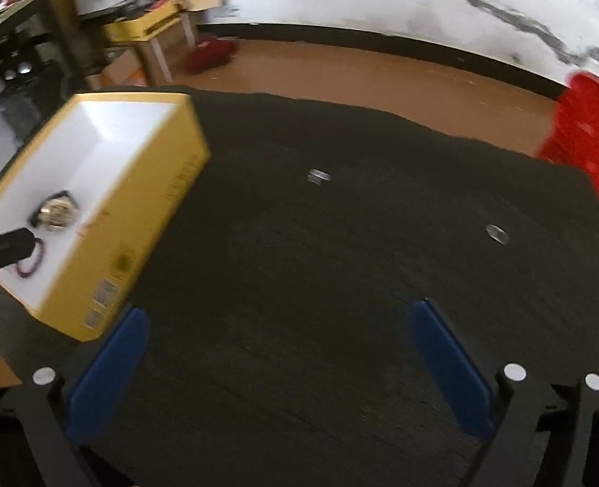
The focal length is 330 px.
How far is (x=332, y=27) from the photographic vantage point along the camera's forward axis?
1.35 m

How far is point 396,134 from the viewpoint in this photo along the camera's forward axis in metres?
0.45

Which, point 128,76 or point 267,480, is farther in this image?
point 128,76

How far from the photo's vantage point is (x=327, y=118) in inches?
18.67

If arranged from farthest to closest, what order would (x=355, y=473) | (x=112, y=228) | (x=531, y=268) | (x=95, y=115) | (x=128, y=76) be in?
1. (x=128, y=76)
2. (x=95, y=115)
3. (x=531, y=268)
4. (x=112, y=228)
5. (x=355, y=473)

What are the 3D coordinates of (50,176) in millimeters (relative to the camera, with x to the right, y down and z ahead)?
(-397, -99, 402)

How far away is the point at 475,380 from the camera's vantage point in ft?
0.24

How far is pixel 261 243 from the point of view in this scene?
14.63 inches

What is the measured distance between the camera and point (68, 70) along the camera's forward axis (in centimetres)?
81.9

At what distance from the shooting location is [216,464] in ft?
0.83

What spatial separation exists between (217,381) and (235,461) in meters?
0.08

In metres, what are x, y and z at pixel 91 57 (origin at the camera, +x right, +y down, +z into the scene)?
(-1.016, -0.889, 1.164)

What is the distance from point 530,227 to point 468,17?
4.230 ft

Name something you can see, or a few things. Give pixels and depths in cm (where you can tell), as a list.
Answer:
- dark table [333, 265]: 35.2 cm
- black strap [56, 209]: 37.1 cm
- dark red bead bracelet [30, 265]

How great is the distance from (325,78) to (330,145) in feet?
3.35

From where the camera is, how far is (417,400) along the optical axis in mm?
273

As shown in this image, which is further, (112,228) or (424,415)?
(112,228)

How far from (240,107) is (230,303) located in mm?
336
